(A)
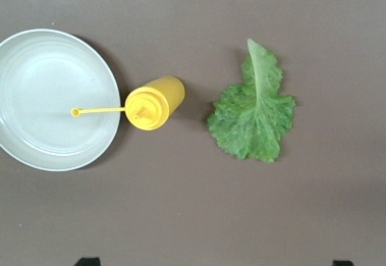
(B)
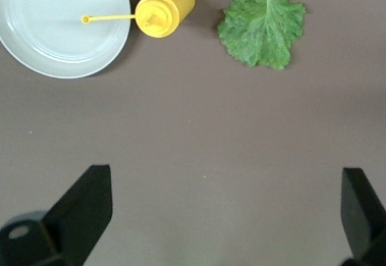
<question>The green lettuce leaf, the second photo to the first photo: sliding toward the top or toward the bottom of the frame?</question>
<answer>toward the bottom</answer>
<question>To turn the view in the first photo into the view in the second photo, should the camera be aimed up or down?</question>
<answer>down</answer>
